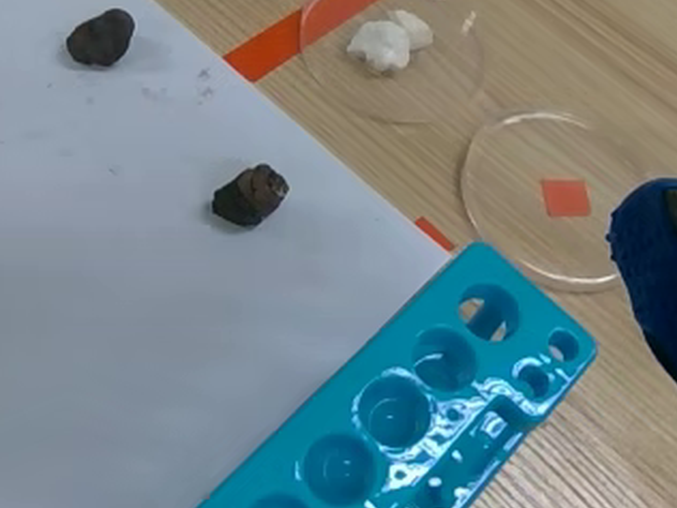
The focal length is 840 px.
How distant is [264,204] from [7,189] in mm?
100

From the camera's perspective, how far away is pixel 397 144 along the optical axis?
373 millimetres

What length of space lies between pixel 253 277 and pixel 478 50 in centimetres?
17.1

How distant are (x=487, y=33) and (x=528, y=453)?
8.33 inches

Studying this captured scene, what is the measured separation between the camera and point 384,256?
34.3 centimetres

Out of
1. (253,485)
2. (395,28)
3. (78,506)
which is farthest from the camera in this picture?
(395,28)

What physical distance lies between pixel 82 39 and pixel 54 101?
2.9 centimetres

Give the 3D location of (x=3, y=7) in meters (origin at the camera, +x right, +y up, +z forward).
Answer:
(-0.150, 0.110, 0.368)

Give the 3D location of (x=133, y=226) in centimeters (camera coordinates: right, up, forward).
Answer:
(-8.0, 1.1, 33.0)

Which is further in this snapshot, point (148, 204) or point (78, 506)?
point (148, 204)

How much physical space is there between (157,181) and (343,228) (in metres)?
0.078

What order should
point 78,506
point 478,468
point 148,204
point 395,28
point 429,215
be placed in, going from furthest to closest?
point 395,28
point 429,215
point 148,204
point 78,506
point 478,468

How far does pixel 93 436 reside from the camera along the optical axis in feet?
0.951

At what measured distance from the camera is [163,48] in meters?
0.375

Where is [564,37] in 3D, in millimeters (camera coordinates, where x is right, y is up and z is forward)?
(117, 112, 425)

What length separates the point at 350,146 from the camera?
367 mm

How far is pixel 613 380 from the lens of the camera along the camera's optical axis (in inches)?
13.16

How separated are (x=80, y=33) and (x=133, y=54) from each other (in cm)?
2.6

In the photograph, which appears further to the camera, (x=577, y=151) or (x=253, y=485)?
(x=577, y=151)

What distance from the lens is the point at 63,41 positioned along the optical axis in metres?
0.366

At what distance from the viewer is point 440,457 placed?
233 millimetres

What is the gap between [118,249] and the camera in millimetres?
324

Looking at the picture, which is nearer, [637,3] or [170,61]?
[170,61]
